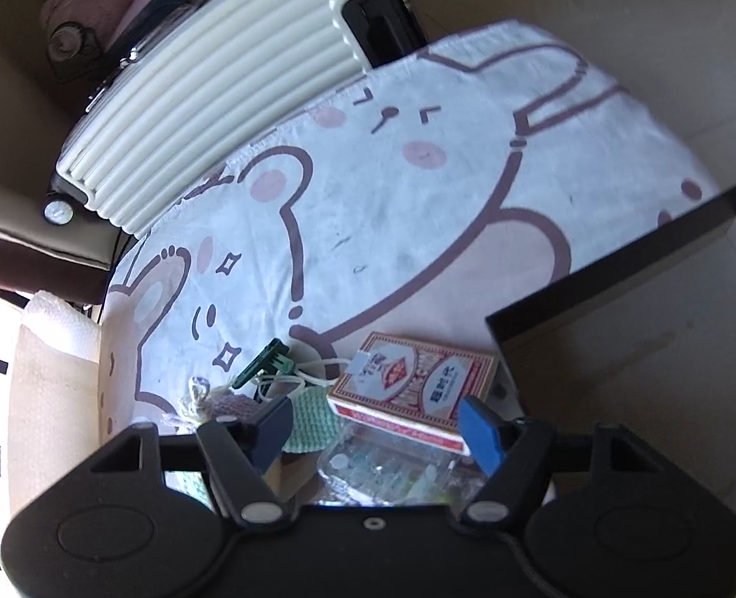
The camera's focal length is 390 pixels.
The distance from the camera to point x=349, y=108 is 14.8 in.
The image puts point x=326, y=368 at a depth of 10.9 in.
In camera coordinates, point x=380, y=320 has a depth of 10.7 in.
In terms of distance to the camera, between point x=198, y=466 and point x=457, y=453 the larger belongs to point x=457, y=453.
